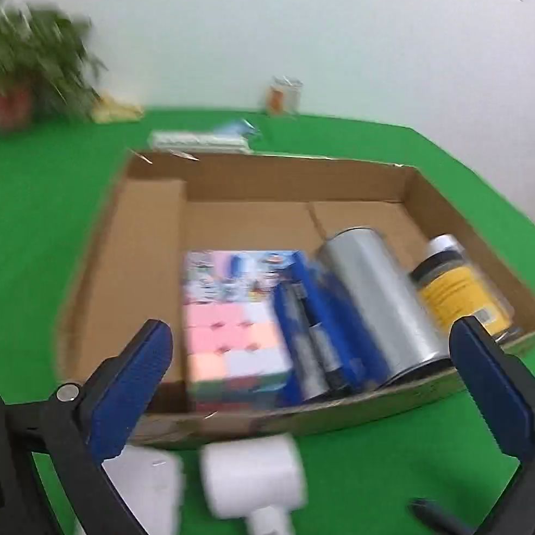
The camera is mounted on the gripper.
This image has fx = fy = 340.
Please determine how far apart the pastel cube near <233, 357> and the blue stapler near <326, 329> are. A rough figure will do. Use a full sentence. Between the pastel cube near <233, 357> and the blue stapler near <326, 329>, the distance is 9 cm.
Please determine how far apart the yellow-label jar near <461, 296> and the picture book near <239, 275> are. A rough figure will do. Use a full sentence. Between the yellow-label jar near <461, 296> and the picture book near <239, 275>, the distance is 22 cm.
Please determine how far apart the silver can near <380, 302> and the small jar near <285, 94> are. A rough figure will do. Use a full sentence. Between the silver can near <380, 302> and the small jar near <285, 94>, the distance is 78 cm.
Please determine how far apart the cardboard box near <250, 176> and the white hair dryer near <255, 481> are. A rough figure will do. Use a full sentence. Between the cardboard box near <250, 176> and the white hair dryer near <255, 481>, the distance is 39 cm.
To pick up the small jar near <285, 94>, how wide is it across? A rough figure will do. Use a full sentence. The span of the small jar near <285, 94> from edge to edge is 10 cm.
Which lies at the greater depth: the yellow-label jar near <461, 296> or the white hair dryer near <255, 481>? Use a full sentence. In terms of distance to the camera, between the yellow-label jar near <461, 296> and the white hair dryer near <255, 481> the larger belongs to the yellow-label jar.
